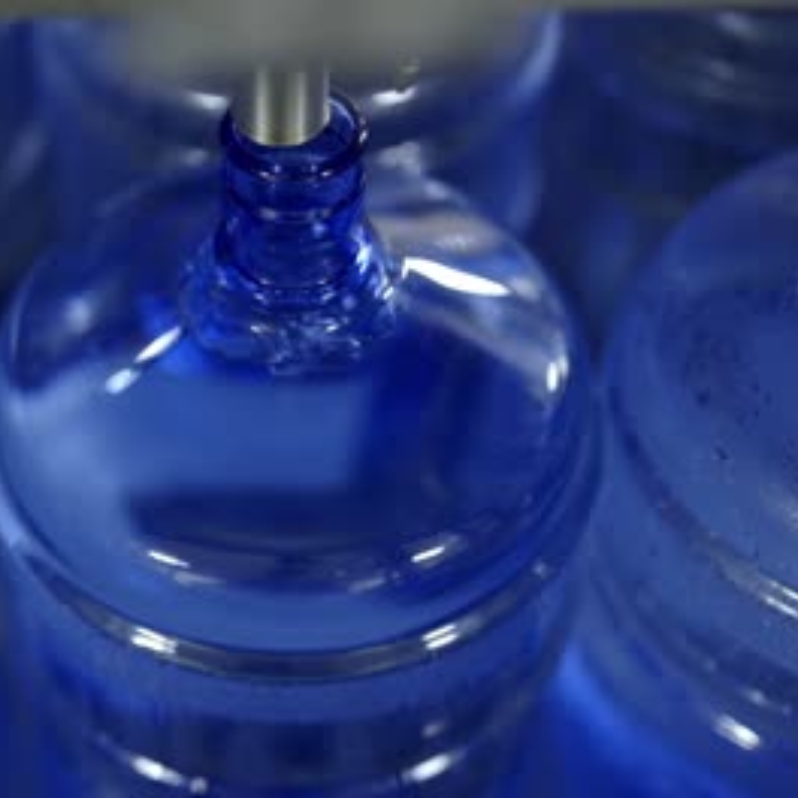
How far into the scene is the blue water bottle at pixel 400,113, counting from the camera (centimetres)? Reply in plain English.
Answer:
In this image, the depth of the blue water bottle at pixel 400,113 is roughly 142.8 cm.
